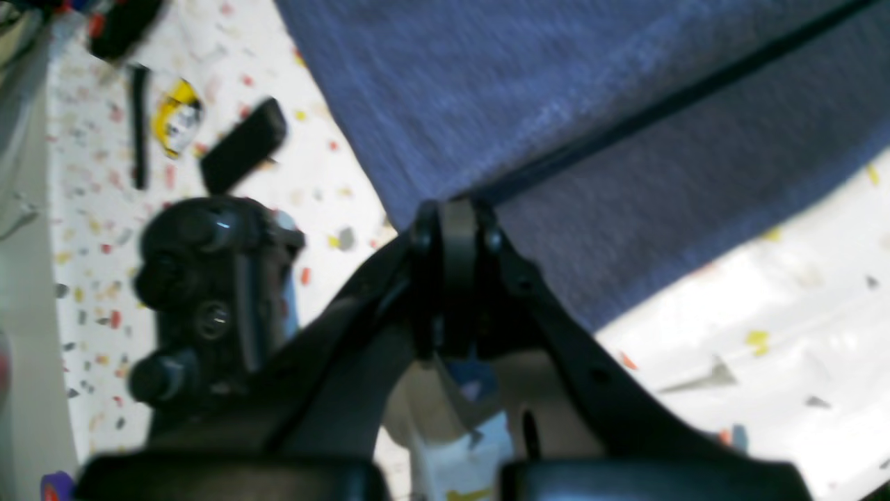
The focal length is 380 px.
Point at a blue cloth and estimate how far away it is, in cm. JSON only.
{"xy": [468, 84], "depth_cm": 17.7}
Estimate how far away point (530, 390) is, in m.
0.077
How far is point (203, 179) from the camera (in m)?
0.252
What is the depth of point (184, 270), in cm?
17.5
